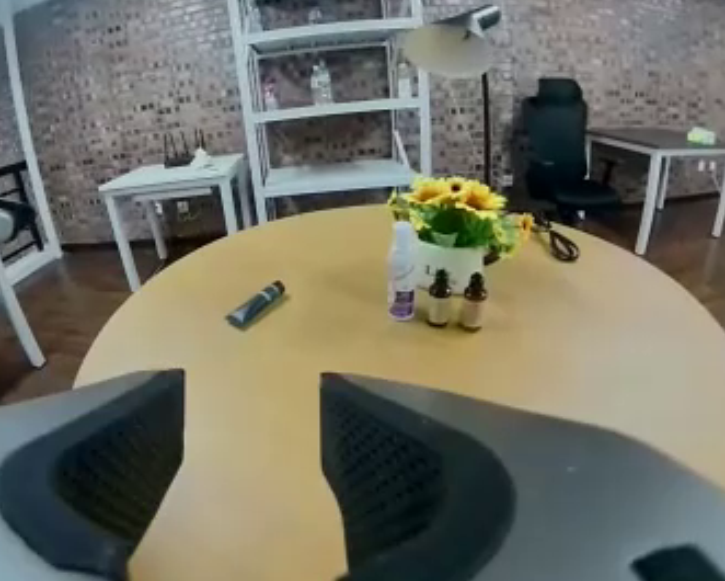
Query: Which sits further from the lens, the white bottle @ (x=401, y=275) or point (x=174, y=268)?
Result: point (x=174, y=268)
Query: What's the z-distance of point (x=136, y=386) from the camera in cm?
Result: 7.5
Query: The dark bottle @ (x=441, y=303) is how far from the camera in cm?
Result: 47.0
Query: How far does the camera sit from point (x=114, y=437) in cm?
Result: 6.1
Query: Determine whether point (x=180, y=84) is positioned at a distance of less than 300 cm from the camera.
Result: Yes
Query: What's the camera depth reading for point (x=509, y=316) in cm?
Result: 50.9
